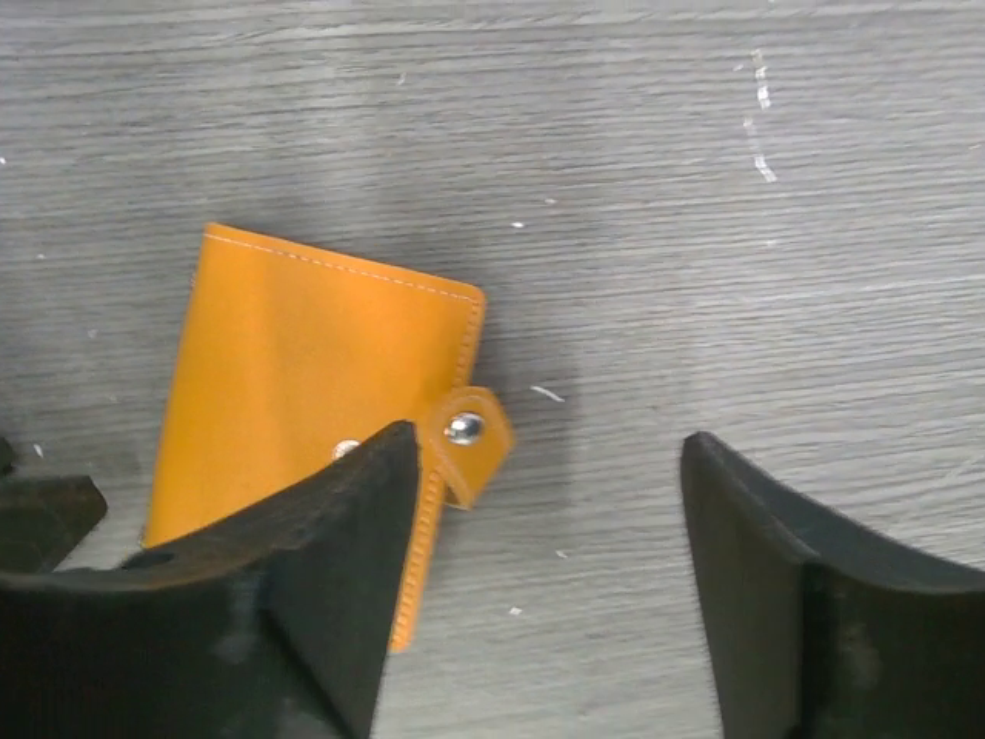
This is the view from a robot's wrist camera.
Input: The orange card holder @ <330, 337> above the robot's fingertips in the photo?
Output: Yes.
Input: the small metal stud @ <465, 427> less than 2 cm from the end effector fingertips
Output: No.
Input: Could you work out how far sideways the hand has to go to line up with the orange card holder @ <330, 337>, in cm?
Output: Left 5.9 cm.
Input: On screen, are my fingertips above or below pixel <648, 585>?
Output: Above.
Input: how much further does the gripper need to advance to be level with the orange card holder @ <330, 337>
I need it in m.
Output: About 0.036 m.
